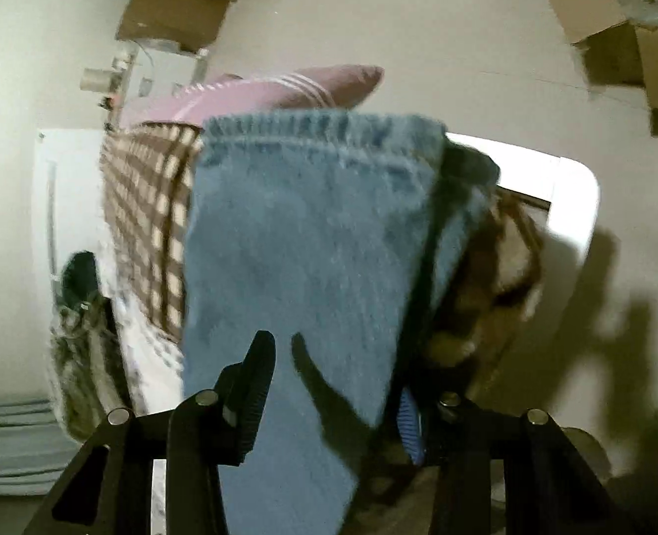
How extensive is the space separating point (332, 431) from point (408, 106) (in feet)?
1.836

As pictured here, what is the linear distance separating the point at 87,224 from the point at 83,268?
364 millimetres

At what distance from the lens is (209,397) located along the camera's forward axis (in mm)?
69

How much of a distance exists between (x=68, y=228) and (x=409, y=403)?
254.2 cm

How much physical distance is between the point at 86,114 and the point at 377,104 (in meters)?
2.151

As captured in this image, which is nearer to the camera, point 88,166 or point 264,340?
point 264,340

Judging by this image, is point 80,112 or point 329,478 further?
point 80,112

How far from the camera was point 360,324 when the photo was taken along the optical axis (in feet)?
0.297

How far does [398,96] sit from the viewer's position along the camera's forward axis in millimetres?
512

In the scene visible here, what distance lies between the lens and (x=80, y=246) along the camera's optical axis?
70.12 inches

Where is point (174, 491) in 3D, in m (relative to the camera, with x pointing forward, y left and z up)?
(0.038, 0.027, -0.040)

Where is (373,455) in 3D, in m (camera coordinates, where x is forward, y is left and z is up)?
(0.092, -0.016, -0.066)

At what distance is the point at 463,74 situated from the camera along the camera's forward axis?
1.360ft

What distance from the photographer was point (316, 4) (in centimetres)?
63.0

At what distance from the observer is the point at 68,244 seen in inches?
66.91

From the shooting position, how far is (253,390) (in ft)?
0.263

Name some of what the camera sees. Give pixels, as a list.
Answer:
- checked blanket (146, 221)
- pink pillow (279, 88)
- pant leg (309, 241)

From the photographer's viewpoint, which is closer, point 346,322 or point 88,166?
point 346,322
